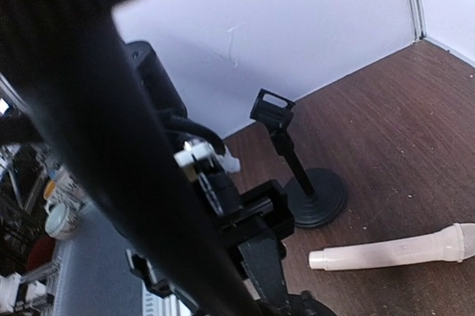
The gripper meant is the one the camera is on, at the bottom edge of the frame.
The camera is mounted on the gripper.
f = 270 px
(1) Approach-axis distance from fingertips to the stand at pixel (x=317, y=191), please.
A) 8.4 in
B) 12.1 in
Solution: B
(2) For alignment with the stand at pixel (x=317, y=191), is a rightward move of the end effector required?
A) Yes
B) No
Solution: A
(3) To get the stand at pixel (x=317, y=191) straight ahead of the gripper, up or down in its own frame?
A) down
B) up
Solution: A
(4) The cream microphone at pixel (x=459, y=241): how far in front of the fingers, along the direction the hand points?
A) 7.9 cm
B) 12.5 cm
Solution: B
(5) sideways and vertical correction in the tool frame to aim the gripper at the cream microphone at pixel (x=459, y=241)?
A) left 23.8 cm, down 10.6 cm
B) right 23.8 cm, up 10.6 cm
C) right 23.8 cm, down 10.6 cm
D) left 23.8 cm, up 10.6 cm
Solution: C
